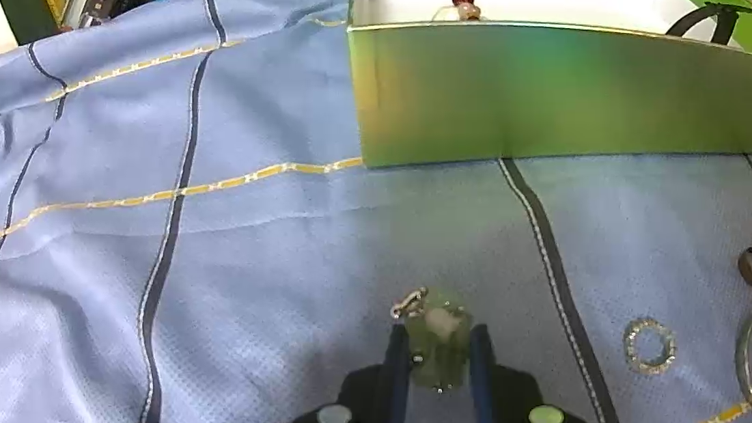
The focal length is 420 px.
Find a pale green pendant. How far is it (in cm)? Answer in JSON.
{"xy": [442, 342], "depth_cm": 12.2}
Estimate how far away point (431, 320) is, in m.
0.12
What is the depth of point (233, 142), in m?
0.21
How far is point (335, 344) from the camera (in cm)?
14.4
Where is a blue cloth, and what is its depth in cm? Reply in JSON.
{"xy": [164, 206], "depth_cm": 18.1}
